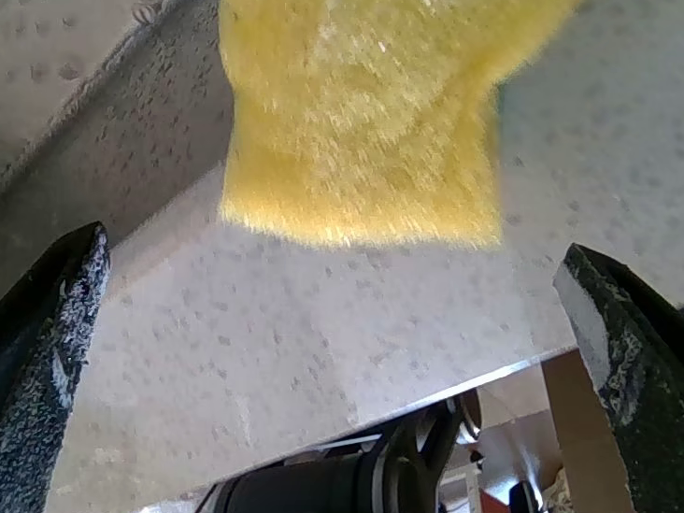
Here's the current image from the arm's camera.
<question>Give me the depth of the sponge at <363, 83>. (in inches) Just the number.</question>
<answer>3.9</answer>
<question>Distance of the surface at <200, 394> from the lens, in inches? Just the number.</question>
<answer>7.9</answer>
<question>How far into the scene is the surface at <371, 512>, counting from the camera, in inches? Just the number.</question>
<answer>18.2</answer>
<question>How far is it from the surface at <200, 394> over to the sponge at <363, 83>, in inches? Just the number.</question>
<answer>5.4</answer>
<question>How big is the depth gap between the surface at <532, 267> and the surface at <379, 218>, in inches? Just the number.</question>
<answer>1.4</answer>
